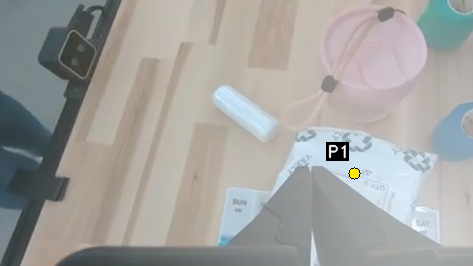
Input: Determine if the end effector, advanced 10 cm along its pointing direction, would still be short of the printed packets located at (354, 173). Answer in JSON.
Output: {"estimate": true}
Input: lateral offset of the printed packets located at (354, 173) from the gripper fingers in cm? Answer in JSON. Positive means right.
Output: {"right_cm": 4.7}
